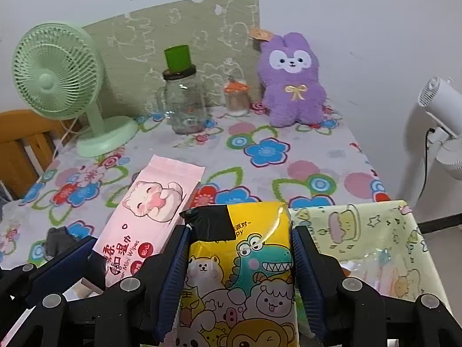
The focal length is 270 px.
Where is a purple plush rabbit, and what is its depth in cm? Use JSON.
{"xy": [293, 83], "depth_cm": 52.8}
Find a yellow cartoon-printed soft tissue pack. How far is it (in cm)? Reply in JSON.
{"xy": [240, 298], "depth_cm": 9.2}
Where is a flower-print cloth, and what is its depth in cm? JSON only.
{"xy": [269, 149], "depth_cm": 49.7}
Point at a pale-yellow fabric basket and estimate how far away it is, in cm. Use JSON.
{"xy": [400, 228], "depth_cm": 21.7}
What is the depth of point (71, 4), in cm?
50.6
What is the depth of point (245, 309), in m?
0.089
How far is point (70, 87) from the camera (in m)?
0.424
